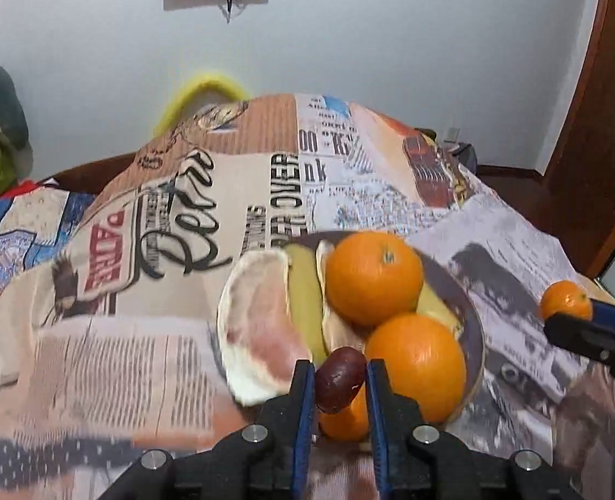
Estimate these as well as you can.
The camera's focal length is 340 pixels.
distance camera the brown fruit plate at (475, 327)
Round it.
Answer:
From where the picture was taken, the brown fruit plate at (475, 327) is about 23 centimeters away.
distance camera the small mandarin at (342, 421)
Round it.
Answer:
From where the picture was taken, the small mandarin at (342, 421) is about 16 centimeters away.
distance camera the small dark red date at (338, 378)
Round it.
Answer:
From where the picture was taken, the small dark red date at (338, 378) is about 10 centimeters away.
distance camera the spot at pixel (338, 316)
Round it.
Answer:
From where the picture was taken, the spot at pixel (338, 316) is about 21 centimeters away.
distance camera the spot at pixel (455, 221)
Round it.
Answer:
From where the picture was taken, the spot at pixel (455, 221) is about 38 centimeters away.
distance camera the spot at pixel (433, 458)
Round it.
Answer:
From where the picture was taken, the spot at pixel (433, 458) is about 6 centimeters away.
